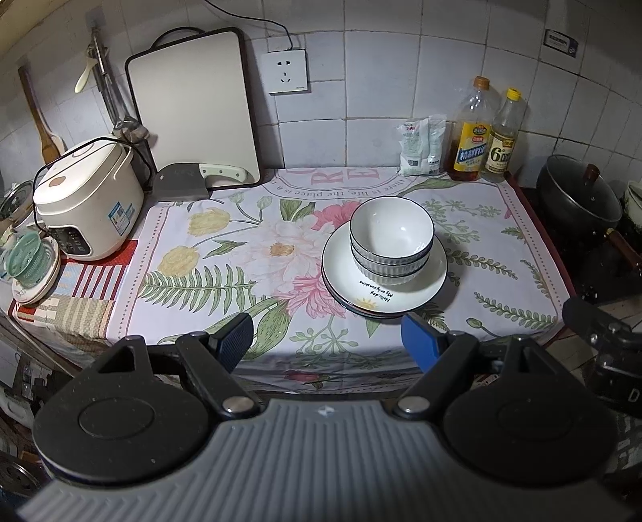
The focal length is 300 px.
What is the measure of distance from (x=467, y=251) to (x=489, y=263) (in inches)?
2.02

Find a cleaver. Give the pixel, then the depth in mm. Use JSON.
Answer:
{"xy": [185, 187], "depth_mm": 647}

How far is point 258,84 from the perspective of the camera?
0.549 meters

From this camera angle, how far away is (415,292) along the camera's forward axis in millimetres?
439

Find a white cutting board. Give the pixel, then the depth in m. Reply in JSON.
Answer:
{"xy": [193, 109], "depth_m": 0.546}

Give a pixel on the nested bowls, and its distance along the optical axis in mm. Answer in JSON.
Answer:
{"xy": [391, 229], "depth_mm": 425}

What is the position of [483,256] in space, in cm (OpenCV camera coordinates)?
(31.1, 1.7, 52.6)

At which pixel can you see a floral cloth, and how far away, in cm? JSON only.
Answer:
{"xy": [225, 257], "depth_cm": 55.4}

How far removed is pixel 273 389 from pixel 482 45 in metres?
0.853

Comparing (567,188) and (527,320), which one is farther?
(567,188)

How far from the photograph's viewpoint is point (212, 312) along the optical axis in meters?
0.481

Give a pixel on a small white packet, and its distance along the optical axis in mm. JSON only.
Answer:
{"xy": [419, 149], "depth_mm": 631}

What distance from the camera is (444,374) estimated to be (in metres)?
0.070

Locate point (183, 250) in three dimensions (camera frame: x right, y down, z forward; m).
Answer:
(-0.289, 0.005, 0.570)

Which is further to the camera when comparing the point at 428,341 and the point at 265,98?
the point at 265,98

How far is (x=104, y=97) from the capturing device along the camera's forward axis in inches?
19.27

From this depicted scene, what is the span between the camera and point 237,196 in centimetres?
66.1

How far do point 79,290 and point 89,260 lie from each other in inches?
2.96

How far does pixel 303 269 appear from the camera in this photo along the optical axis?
530 mm

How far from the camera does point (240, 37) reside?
17.90 inches

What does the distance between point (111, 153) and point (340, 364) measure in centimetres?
62.5

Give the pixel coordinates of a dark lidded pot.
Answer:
(578,197)

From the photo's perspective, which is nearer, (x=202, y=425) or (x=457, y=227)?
(x=202, y=425)
